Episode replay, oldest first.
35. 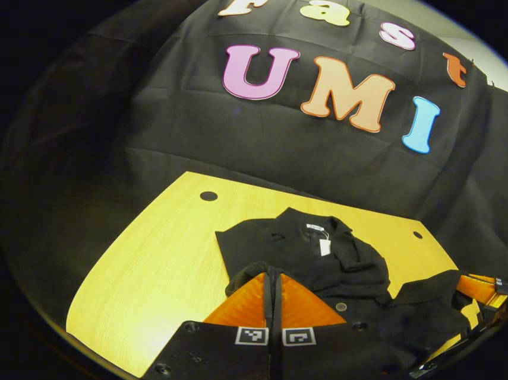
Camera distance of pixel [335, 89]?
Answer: 22.9 inches
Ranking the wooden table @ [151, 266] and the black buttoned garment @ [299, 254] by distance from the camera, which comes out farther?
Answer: The black buttoned garment
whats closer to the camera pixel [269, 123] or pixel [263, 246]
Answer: Pixel [263, 246]
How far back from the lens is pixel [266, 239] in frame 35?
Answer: 16.3 inches
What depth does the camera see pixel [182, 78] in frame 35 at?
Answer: 26.8 inches
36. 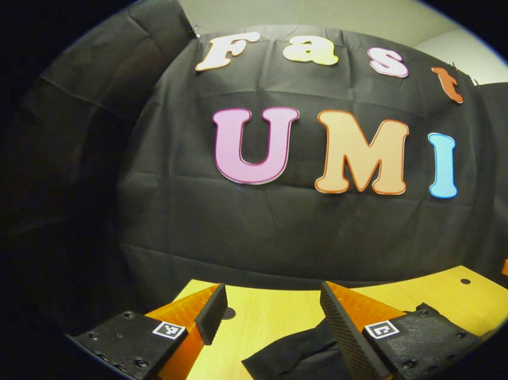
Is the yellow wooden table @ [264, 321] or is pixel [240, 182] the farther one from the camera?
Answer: Pixel [240, 182]
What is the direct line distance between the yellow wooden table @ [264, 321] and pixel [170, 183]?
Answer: 24.4 inches
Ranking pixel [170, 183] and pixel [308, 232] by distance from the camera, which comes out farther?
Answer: Pixel [170, 183]
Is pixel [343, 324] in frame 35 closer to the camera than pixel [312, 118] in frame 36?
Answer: Yes
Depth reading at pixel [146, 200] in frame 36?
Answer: 26.7 inches
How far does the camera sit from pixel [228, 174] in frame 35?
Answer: 33.3 inches
